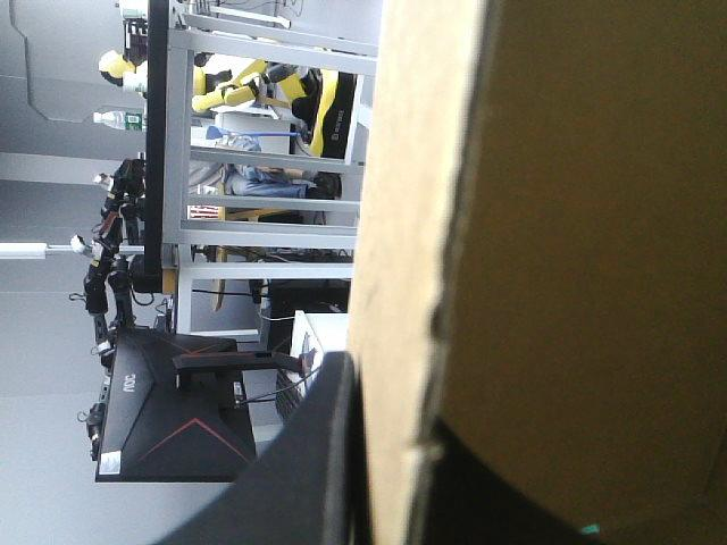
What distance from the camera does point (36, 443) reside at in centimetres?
263.5

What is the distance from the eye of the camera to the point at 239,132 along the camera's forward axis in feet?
11.309

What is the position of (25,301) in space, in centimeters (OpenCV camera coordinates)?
(-202.2, 34.8, 345.4)

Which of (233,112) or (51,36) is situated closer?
(233,112)

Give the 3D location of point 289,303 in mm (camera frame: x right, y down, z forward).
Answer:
(-255, 219, 2069)

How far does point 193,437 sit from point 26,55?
4532mm

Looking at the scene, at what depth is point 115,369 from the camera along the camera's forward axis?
1.620m

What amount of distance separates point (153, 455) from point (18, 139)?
14.864 feet

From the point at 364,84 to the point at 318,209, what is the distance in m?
0.635

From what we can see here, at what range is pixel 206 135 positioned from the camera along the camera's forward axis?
3436 millimetres

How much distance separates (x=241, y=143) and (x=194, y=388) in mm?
2166

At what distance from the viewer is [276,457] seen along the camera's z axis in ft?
0.255

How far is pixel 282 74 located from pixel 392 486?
3.237 meters

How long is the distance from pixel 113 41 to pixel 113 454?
436.2cm

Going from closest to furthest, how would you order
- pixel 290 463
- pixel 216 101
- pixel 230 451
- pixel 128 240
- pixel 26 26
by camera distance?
pixel 290 463
pixel 230 451
pixel 128 240
pixel 216 101
pixel 26 26

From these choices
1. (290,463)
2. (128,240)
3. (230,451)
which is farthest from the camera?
(128,240)

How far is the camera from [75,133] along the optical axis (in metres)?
4.935

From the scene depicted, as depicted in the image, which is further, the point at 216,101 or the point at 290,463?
the point at 216,101

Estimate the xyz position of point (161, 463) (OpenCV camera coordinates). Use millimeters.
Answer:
(-454, 508, 1311)

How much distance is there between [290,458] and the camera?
77 mm

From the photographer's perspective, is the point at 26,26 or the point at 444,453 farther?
the point at 26,26

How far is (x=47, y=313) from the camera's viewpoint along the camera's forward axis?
3.378m

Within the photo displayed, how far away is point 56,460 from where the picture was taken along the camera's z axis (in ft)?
8.440
